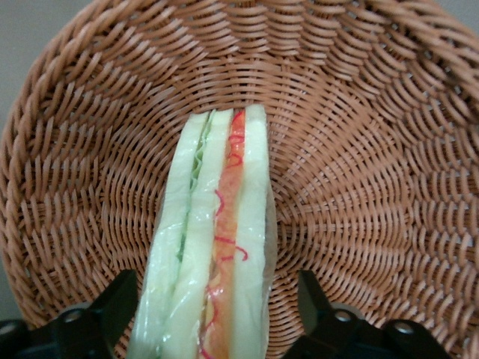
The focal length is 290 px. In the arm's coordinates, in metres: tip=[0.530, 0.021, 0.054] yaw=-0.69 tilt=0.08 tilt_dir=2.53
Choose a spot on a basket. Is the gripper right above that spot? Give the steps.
Basket: pixel (364, 84)
Spot straight below the gripper: (219, 276)
Gap right in the image ≈ 0.084 m
Gap up in the image ≈ 0.107 m
Image right, in the arm's axes = (cos(yaw), sin(yaw)) = (cos(-0.69), sin(-0.69)) = (0.771, -0.637)
Image up, in the arm's axes = (-sin(yaw), cos(yaw)) = (0.637, 0.771)
Move = gap right · image right + gap up · image up = 0.084 · (0.771, -0.637) + 0.107 · (0.637, 0.771) = (0.133, 0.029) m
Target = tip + move = (0.530, 0.021) + (0.133, 0.029) = (0.663, 0.050) m
Length of the move = √(0.133² + 0.029²) = 0.136 m
Lined up (within 0.02 m)? 0.136 ≥ 0.02, so no
